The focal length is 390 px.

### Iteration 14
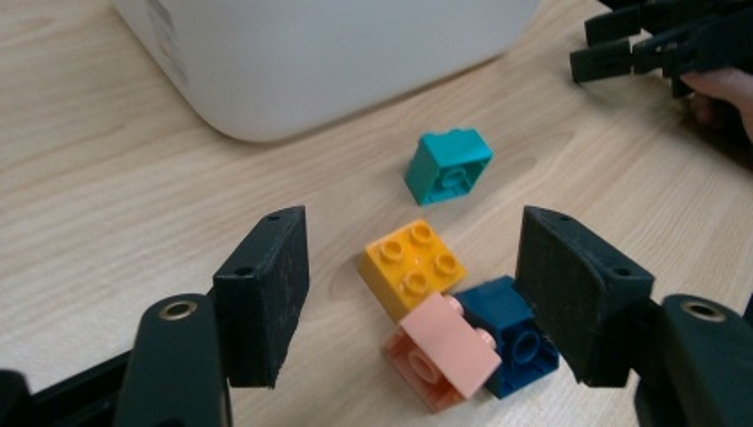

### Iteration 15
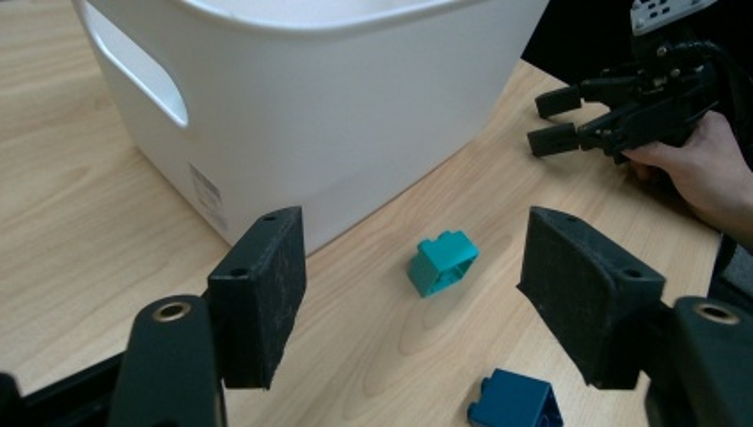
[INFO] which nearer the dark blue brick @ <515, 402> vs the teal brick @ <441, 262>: The dark blue brick
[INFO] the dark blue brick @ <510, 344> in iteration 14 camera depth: 142 millimetres
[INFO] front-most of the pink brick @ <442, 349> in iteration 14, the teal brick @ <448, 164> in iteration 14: The pink brick
